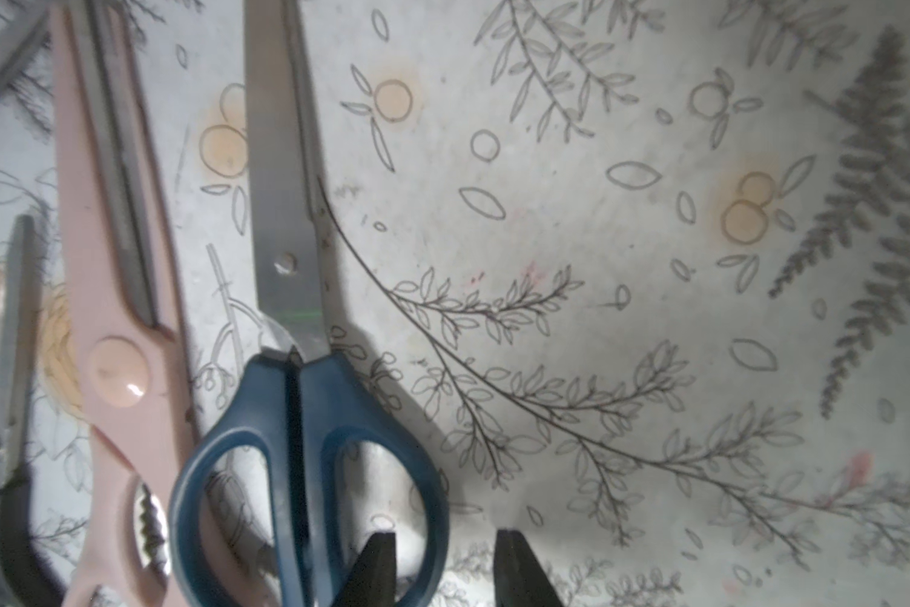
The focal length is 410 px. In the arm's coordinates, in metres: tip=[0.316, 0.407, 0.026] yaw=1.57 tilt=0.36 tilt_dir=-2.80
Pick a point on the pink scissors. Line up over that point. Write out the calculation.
Pink scissors: at (117, 249)
Spot straight below the gripper: (449, 539)
Error right in the picture: about -0.080 m
Error up in the picture: about 0.066 m
Picture right, in the arm's axes = (cos(yaw), sin(yaw)) = (cos(1.57), sin(1.57)) = (0.001, 1.000)
Picture up, in the arm's axes = (-sin(yaw), cos(yaw)) = (-1.000, 0.001)
Move = error right * picture right + error up * picture up = -0.080 * (0.001, 1.000) + 0.066 * (-1.000, 0.001) = (-0.066, -0.080) m
New position = tip + move = (0.316, 0.407) + (-0.066, -0.080) = (0.250, 0.327) m
Length of the move = sqrt((-0.066)^2 + (-0.080)^2) = 0.104 m
Already lined up (within 0.02 m)? 0.104 >= 0.02, so no
